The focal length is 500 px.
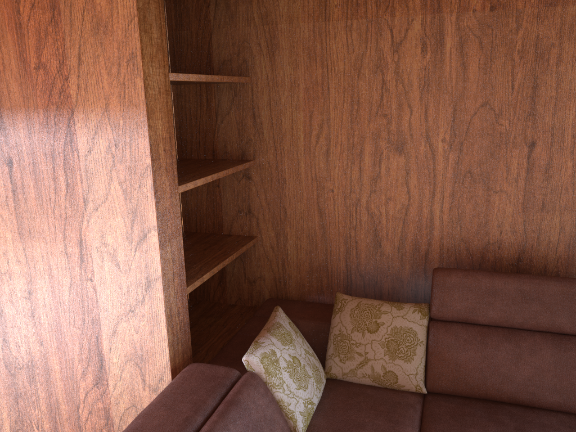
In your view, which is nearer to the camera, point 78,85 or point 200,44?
point 78,85

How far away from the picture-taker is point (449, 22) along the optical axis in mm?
1973

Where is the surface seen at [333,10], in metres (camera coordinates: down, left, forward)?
(-0.87, -0.16, 2.10)

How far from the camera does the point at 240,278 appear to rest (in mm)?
2550

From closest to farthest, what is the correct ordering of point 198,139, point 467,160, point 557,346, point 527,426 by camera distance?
1. point 527,426
2. point 557,346
3. point 467,160
4. point 198,139

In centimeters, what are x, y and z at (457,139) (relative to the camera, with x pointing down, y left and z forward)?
(-33, -67, 207)

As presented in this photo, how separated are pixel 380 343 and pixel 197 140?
1.28 m

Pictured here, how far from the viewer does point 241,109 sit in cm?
233

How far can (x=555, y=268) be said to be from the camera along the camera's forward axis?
208cm

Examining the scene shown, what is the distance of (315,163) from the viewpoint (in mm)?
2281

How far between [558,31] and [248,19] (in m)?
1.26

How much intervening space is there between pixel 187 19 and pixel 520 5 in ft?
4.66

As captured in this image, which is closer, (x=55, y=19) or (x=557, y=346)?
(x=55, y=19)

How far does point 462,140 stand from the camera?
2.07m

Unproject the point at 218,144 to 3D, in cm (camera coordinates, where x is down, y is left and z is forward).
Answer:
(-36, 37, 241)

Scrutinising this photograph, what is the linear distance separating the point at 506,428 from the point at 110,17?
1868mm

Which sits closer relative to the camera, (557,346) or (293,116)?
(557,346)

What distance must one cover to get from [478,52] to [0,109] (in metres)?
1.77

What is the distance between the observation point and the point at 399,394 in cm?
195

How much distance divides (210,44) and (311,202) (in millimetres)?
867

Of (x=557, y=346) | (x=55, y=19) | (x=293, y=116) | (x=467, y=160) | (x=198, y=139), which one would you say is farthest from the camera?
(x=198, y=139)

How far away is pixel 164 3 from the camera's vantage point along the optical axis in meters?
2.31

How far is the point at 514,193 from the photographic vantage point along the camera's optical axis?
2051 millimetres
